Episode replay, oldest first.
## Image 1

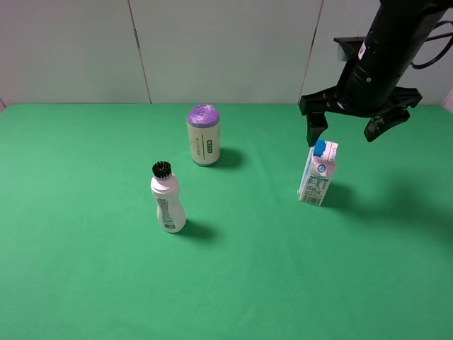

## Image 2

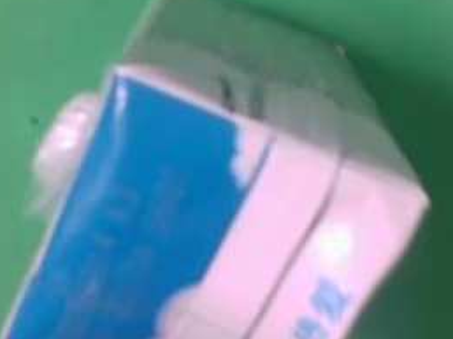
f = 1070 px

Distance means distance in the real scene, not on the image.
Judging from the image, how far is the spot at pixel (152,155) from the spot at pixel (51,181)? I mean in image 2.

The spot at pixel (152,155) and the spot at pixel (51,181) are 11.4 cm apart.

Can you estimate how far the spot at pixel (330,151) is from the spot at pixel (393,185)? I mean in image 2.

Measured point to point, the spot at pixel (393,185) and the spot at pixel (330,151) are 0.9 cm apart.

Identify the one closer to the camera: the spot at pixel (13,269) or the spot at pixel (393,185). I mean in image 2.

Of the spot at pixel (13,269) and the spot at pixel (393,185), the one in front from the camera's view is the spot at pixel (393,185).

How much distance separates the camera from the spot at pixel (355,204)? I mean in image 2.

Along the camera's viewing axis, the spot at pixel (355,204) is 13.0 cm out.

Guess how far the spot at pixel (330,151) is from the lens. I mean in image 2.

In camera coordinates, the spot at pixel (330,151) has a depth of 13.0 cm.

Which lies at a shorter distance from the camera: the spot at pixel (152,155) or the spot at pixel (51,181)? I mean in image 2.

Between the spot at pixel (51,181) and the spot at pixel (152,155), the nearer to the camera turns out to be the spot at pixel (152,155).

